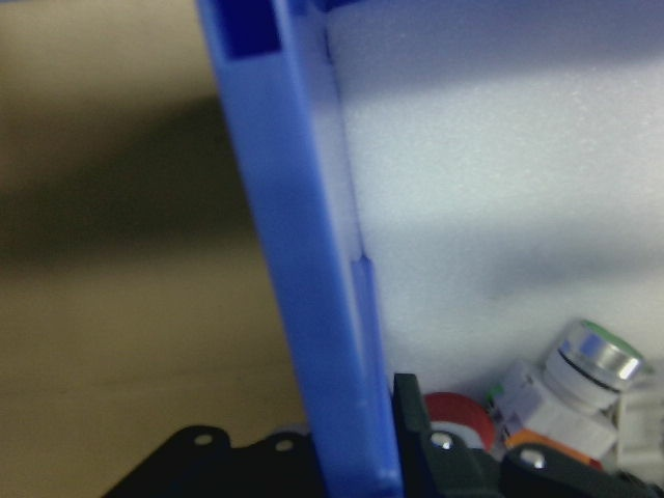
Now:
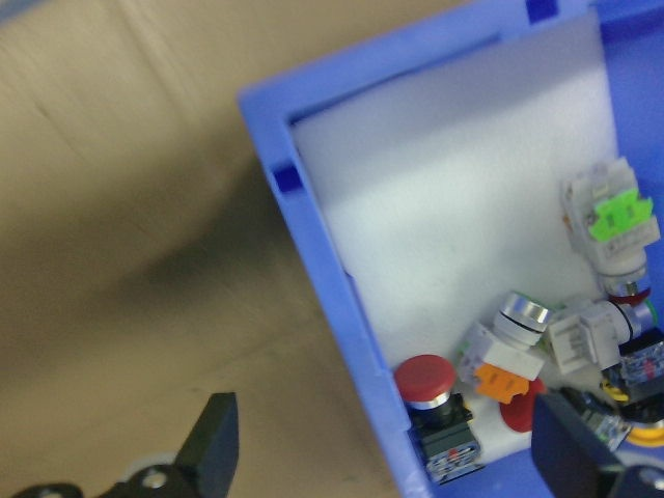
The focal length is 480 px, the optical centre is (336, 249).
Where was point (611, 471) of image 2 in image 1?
on the gripper
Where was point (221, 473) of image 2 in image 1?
on the gripper
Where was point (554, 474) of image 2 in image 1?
on the gripper
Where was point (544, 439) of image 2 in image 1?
on the gripper
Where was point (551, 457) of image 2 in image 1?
on the gripper
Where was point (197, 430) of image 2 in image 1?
on the gripper
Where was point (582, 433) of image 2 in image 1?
on the gripper
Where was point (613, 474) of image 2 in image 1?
on the gripper
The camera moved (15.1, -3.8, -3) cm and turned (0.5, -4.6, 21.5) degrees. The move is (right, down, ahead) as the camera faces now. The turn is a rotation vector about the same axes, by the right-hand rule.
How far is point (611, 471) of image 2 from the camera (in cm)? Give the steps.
Same point in image 1: it moves with the camera, so can't triangulate
Depth ≈ 10.2 cm
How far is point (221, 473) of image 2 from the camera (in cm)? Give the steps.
Same point in image 1: it moves with the camera, so can't triangulate
Depth ≈ 12.7 cm
